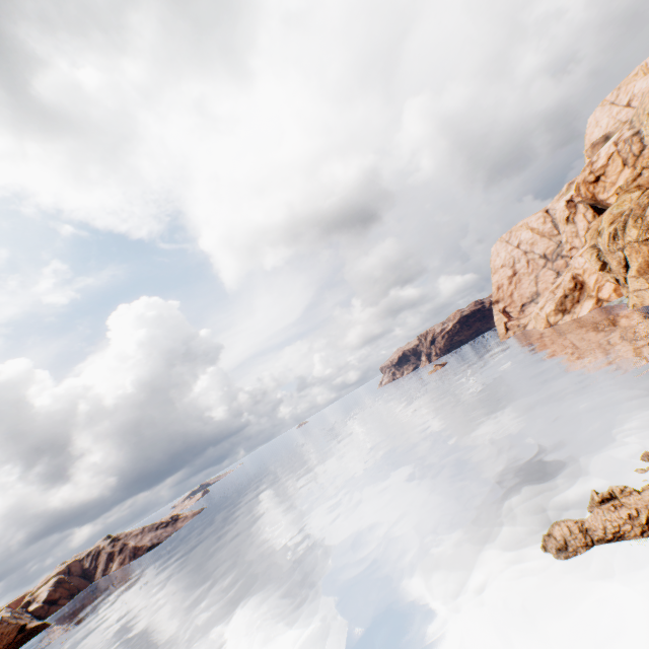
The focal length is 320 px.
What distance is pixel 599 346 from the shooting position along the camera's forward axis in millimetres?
41531

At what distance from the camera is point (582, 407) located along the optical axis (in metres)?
28.8

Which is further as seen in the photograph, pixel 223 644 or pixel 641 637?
pixel 223 644

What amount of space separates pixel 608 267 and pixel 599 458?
49.3 m

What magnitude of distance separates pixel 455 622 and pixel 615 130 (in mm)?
105036

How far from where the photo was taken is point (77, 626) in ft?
198

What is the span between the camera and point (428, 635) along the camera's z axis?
15.8 metres

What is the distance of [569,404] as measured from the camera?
30.8 metres

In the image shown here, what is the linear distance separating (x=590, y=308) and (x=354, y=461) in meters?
55.2

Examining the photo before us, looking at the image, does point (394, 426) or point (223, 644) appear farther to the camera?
point (394, 426)

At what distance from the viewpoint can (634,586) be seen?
41.4ft

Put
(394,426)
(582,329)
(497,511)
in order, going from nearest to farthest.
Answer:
(497,511), (582,329), (394,426)

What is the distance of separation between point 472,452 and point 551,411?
8.55 meters

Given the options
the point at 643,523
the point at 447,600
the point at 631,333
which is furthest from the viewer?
the point at 631,333

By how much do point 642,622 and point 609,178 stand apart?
79.3 m

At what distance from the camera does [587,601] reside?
13.1 meters

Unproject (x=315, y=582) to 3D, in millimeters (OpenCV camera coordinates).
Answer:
(-702, 21014, 26422)

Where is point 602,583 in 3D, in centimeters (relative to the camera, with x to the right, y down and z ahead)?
(1149, 1069, 1339)

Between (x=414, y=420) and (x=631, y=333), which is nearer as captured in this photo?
(x=631, y=333)

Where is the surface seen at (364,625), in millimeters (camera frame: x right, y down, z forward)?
(2326, 17460, 18844)

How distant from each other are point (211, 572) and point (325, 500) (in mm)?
18224

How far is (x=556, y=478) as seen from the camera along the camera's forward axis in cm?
2152

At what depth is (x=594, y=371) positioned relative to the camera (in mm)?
34750
